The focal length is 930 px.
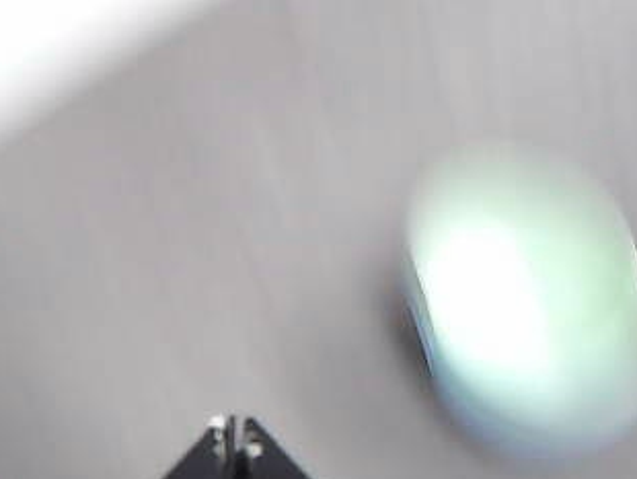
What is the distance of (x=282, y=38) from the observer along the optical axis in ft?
3.013

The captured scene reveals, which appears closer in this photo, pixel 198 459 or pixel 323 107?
pixel 198 459

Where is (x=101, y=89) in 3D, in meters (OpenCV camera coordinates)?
(-0.208, -0.145, 0.887)

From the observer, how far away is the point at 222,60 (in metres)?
0.902

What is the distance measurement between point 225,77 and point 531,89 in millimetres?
280

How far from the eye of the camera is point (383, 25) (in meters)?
0.924

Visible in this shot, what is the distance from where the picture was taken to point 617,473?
0.601m

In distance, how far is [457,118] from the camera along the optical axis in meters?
0.838

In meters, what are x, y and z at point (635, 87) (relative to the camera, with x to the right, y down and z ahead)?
(0.277, -0.133, 0.855)

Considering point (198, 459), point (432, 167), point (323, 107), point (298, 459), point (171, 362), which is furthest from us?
point (323, 107)

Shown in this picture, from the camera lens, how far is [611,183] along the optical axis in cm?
78.2

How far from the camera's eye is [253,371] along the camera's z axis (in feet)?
2.195

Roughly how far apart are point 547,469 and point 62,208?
0.443 meters

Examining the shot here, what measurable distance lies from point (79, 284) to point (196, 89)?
9.60 inches

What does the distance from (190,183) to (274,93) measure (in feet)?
0.430

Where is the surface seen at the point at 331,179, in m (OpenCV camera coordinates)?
(0.011, -0.051, 0.795)

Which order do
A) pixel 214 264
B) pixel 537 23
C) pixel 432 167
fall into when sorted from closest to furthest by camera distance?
pixel 214 264, pixel 432 167, pixel 537 23

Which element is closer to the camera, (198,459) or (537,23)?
(198,459)

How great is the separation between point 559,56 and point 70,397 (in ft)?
1.762

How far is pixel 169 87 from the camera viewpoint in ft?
2.898

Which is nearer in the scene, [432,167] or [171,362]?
[171,362]

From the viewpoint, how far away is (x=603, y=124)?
2.716 feet

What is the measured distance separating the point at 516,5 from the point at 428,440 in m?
0.492
